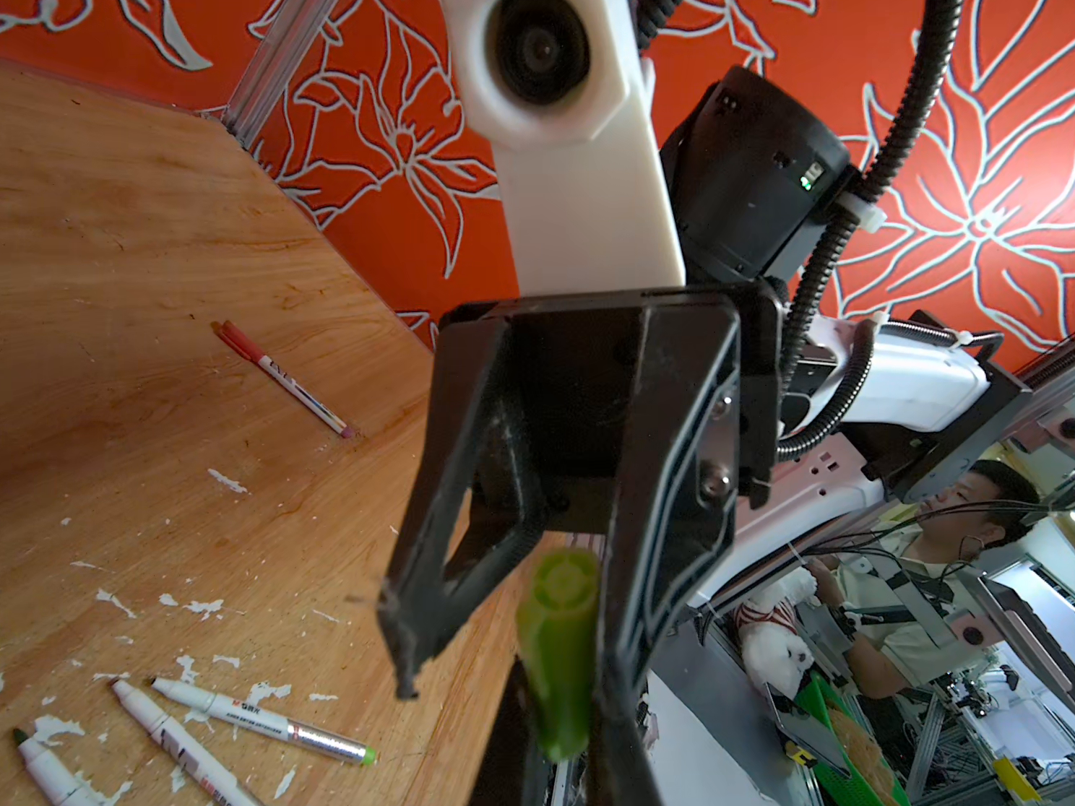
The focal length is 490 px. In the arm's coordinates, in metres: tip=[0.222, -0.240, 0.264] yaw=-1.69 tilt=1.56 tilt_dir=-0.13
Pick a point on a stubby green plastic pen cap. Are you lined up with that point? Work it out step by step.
Stubby green plastic pen cap: pixel (554, 665)
Spot straight below the gripper: (549, 687)
Offset right in the image: about -0.012 m
Offset up in the image: about -0.008 m (measured in the arm's xy plane; from this camera angle, the point appears above the landing spot)
Image right, in the arm's axes = (cos(yaw), sin(yaw)) = (cos(-1.69), sin(-1.69)) = (-0.119, -0.993)
Image up, in the arm's axes = (-sin(yaw), cos(yaw)) = (0.993, -0.119)
Move = offset right * image right + offset up * image up = -0.012 * (-0.119, -0.993) + (-0.008) * (0.993, -0.119) = (-0.007, 0.013) m
Goal = tip + move = (0.222, -0.240) + (-0.007, 0.013) = (0.215, -0.227) m
Distance to move = sqrt((-0.007)^2 + 0.013^2) = 0.015 m
Lined up (within 0.02 m)? 0.015 < 0.02, so yes
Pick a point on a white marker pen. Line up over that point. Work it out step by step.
White marker pen: pixel (258, 721)
Spot straight below the gripper: (549, 687)
Offset right in the image: about 0.005 m (measured in the arm's xy plane; from this camera angle, the point appears left of the landing spot)
Offset up in the image: about 0.106 m (measured in the arm's xy plane; from this camera angle, the point appears below the landing spot)
Image right, in the arm's axes = (cos(yaw), sin(yaw)) = (cos(-1.69), sin(-1.69)) = (-0.119, -0.993)
Image up, in the arm's axes = (-sin(yaw), cos(yaw)) = (0.993, -0.119)
Move = offset right * image right + offset up * image up = 0.005 * (-0.119, -0.993) + 0.106 * (0.993, -0.119) = (0.105, -0.018) m
Goal = tip + move = (0.222, -0.240) + (0.105, -0.018) = (0.327, -0.258) m
Distance to move = sqrt(0.105^2 + (-0.018)^2) = 0.107 m
Already lined up (within 0.02 m)? 0.107 >= 0.02, so no
